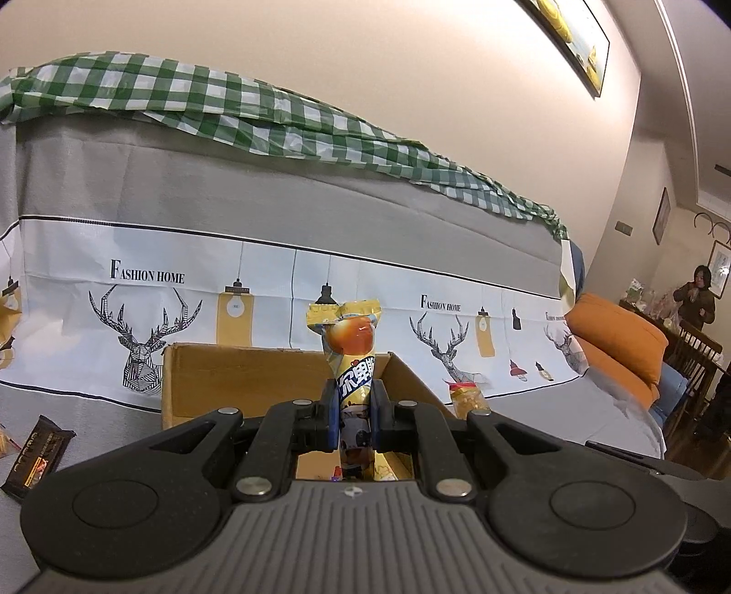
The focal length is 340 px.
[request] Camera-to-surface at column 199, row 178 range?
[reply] About 0.469 m.
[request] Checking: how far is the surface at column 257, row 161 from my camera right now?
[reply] About 0.509 m.
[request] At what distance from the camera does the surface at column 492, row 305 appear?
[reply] About 0.884 m.
